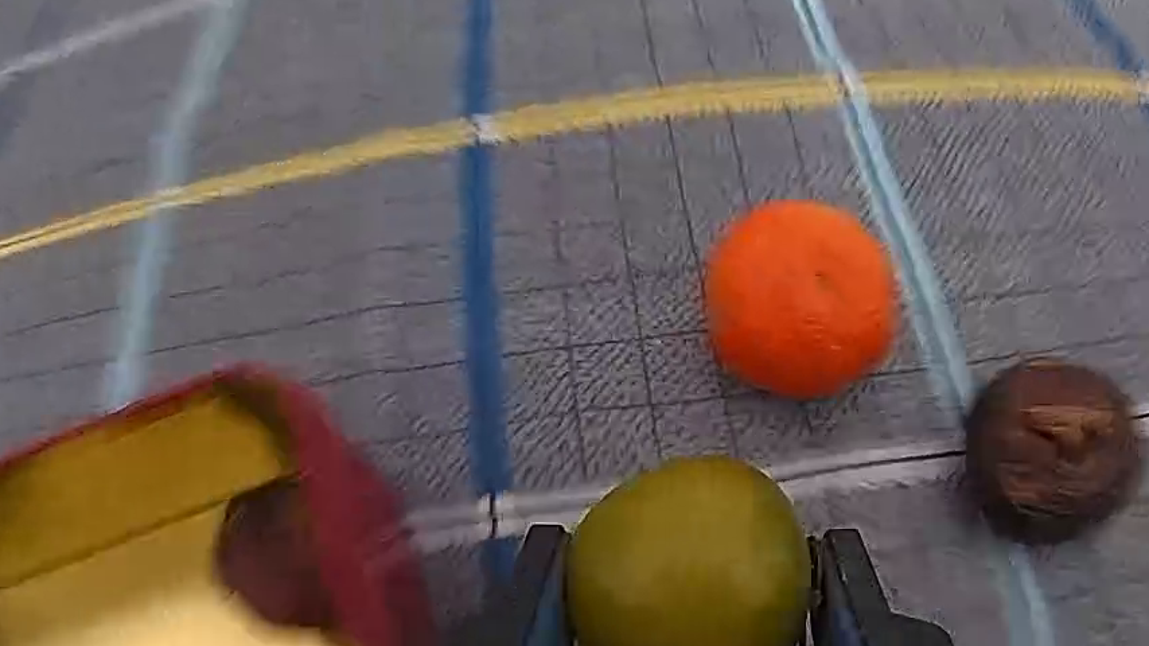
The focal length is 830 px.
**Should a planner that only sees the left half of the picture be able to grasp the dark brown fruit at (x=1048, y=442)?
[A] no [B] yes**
A

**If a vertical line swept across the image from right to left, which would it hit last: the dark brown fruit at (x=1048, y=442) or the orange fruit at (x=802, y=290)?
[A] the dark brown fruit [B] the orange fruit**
B

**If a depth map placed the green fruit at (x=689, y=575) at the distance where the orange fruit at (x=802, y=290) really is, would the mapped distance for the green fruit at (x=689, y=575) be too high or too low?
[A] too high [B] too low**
A

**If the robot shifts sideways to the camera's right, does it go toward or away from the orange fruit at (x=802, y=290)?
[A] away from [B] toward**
B

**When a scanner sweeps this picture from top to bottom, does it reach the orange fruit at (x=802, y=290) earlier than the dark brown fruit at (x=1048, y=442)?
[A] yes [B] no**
A

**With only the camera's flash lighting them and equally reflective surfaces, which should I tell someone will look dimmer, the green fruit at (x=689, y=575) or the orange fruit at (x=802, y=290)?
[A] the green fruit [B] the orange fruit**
B

